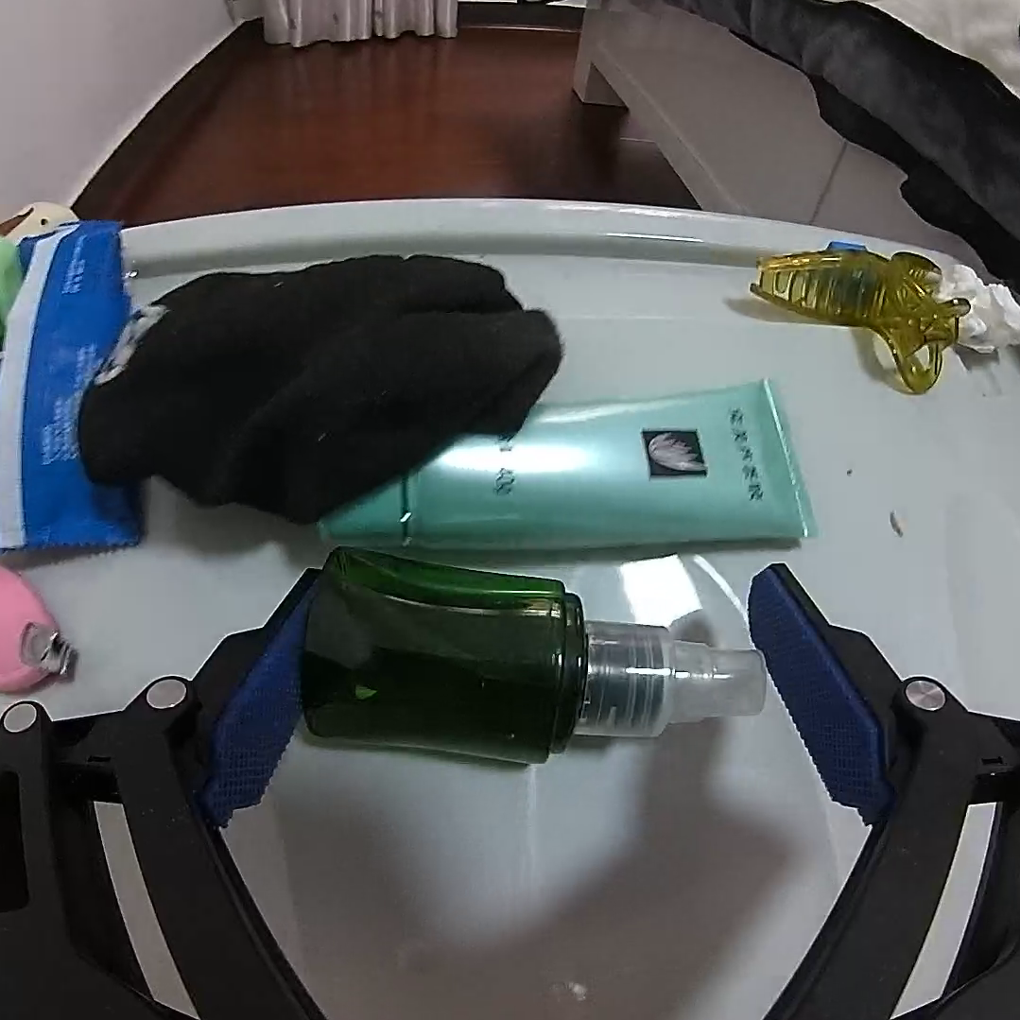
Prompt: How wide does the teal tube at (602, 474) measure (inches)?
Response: It measures about 1.2 in.

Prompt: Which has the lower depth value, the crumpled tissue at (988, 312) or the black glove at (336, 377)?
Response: The black glove is nearer the lens.

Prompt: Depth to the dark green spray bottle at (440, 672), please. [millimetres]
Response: 89 mm or so.

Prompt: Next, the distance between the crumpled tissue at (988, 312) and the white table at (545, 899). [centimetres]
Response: Best guess: 25.1 cm.

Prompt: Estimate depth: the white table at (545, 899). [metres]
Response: About 0.085 m.

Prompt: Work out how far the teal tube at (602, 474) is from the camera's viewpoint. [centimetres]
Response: Estimated at 11.9 cm.

